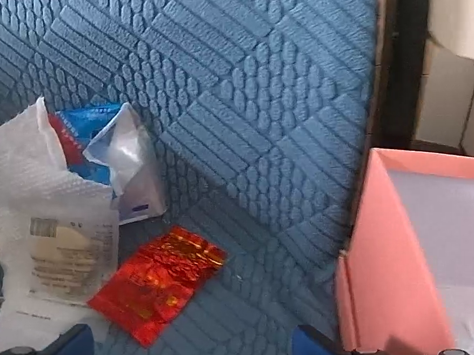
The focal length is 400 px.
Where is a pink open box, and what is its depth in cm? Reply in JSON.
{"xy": [392, 246], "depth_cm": 17.9}
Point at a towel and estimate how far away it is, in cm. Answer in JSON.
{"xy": [35, 203], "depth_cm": 28.6}
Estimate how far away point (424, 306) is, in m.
0.136
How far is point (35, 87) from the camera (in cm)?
29.2
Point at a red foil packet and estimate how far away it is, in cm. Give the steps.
Location: (160, 284)
Opposite edges: (131, 255), (186, 305)
Size in pixels = sqrt((186 - 131)**2 + (305 - 255)**2) = 74 px
True size ~ 5.7 cm
Depth = focal length * true size / size in pixels = 400 * 5.7 / 74 = 30.8 cm
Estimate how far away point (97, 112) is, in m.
0.290
